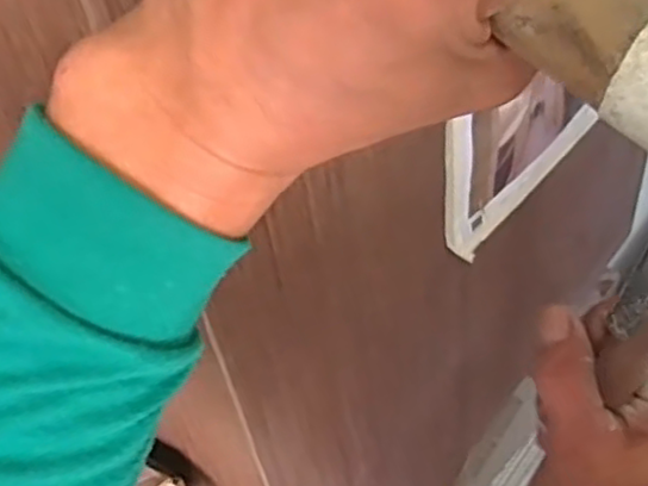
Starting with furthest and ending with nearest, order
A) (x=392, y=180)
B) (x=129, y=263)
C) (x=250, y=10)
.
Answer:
(x=392, y=180), (x=129, y=263), (x=250, y=10)

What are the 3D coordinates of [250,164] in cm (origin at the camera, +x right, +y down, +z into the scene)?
(-1.8, -2.1, 22.8)

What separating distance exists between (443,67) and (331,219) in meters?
0.331

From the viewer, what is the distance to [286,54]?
200 mm

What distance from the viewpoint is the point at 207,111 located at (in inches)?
8.78

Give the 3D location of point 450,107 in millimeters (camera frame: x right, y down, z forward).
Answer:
(37, -38, 220)

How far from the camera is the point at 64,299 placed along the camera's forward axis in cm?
22.6

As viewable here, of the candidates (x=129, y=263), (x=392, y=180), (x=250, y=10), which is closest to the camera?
(x=250, y=10)

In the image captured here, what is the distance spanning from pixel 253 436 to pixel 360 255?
0.148 m

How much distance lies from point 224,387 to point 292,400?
0.240 feet

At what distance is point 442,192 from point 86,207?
44.8 centimetres

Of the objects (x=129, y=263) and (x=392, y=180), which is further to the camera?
(x=392, y=180)

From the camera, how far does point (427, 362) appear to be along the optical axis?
2.459 ft

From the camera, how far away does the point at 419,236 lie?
640 mm

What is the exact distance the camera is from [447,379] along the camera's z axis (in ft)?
2.638

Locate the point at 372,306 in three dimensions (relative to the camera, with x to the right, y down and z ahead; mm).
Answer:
(40, 50, 610)

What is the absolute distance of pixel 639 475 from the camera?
304mm

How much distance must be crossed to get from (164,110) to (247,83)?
1.03 inches

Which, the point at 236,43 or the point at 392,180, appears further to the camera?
the point at 392,180

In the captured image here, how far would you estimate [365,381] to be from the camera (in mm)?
652

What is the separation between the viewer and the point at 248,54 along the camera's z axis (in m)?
0.209

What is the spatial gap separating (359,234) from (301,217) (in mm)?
62
